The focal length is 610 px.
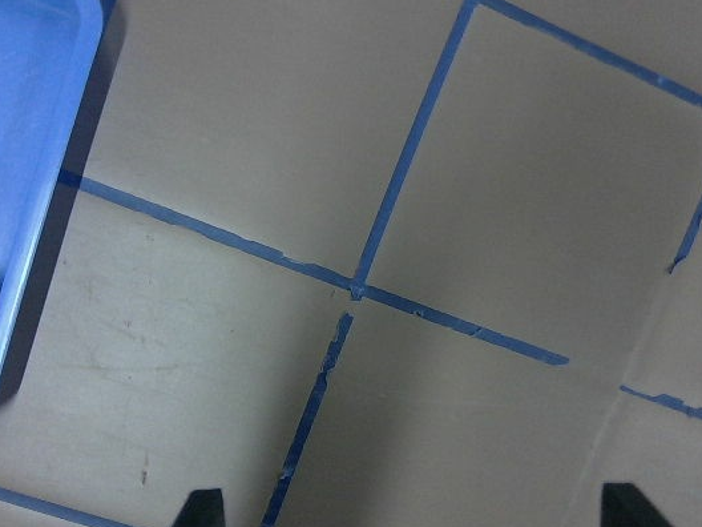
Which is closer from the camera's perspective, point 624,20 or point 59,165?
point 59,165

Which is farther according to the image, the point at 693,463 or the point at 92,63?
the point at 693,463

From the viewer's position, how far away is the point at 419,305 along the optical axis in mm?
484

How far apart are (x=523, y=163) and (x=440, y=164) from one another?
67 mm

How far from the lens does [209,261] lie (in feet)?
1.524

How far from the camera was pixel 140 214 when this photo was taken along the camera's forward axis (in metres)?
0.457

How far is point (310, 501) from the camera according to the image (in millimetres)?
486

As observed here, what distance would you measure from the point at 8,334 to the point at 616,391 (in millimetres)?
469

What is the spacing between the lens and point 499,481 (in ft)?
1.648

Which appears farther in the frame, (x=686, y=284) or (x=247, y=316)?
(x=686, y=284)

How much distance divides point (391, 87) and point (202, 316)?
0.225m

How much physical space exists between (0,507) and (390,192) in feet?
1.241

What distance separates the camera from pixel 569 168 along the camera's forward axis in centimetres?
48.9

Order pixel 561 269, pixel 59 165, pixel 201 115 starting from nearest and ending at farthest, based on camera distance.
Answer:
pixel 59 165 → pixel 201 115 → pixel 561 269

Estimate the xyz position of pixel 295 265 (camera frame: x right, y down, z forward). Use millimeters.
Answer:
(-42, 2, 472)

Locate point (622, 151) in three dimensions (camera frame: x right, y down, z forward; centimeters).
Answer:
(21.9, -9.0, 49.3)

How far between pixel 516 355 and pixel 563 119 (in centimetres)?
19.2

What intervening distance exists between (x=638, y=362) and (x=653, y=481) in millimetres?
106

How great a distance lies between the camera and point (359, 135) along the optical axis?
46.9cm

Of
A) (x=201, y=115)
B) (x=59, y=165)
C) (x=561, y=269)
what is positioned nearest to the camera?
(x=59, y=165)

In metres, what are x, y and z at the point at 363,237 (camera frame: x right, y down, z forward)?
(0.010, -0.020, 0.476)

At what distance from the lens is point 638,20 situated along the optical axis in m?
0.486

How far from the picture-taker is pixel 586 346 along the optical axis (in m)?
0.502
